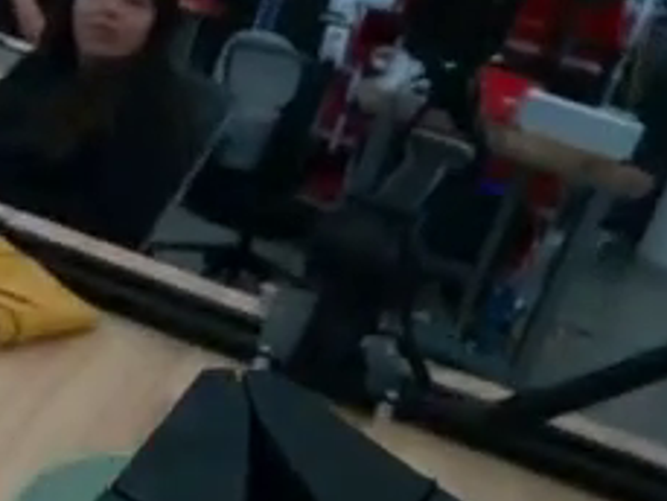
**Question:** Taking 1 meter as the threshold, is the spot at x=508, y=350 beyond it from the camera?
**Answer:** yes

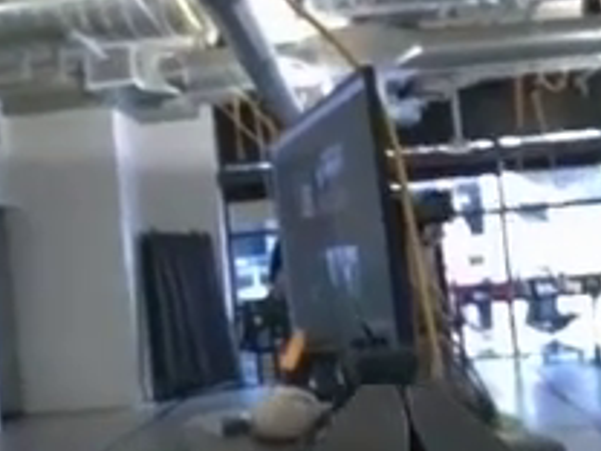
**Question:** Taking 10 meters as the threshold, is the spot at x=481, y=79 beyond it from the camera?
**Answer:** no

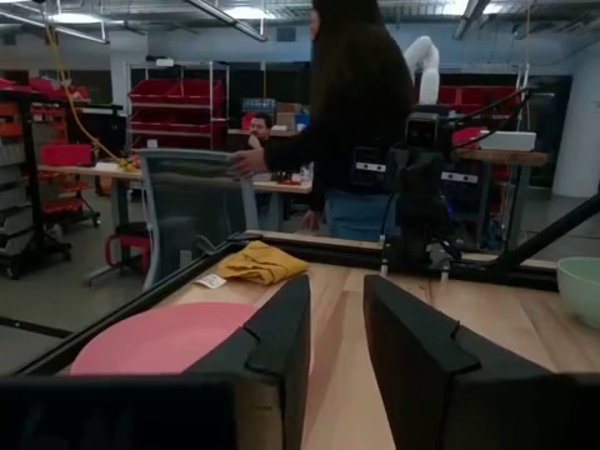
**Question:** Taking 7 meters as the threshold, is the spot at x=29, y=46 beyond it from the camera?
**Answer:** no

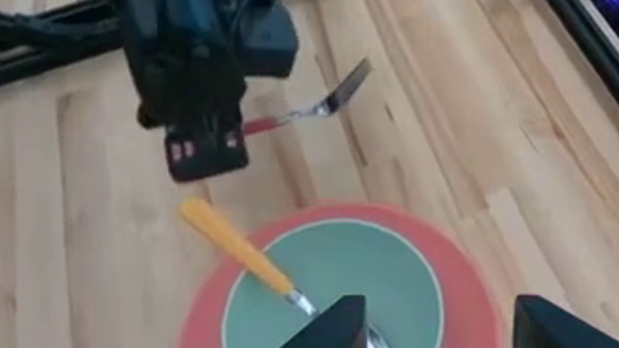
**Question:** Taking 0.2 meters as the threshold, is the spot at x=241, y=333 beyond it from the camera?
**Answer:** yes

